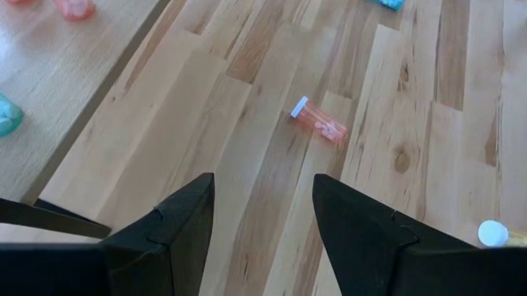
[request] Trimming a strip off just one side edge, which side, right or left, would you crop to cut out the pink bottle at (305,113) but keep the white cap at (492,232)?
[reply] Left.
[request] If the photo is cropped starting at the lower edge, would the white cap at (492,232) be removed before the pink bottle at (305,113)?
[reply] Yes.
[request] In Hebrew reading order, which of the pink bottle at (305,113) or the white cap at (492,232) would be read last?
[reply] The pink bottle.
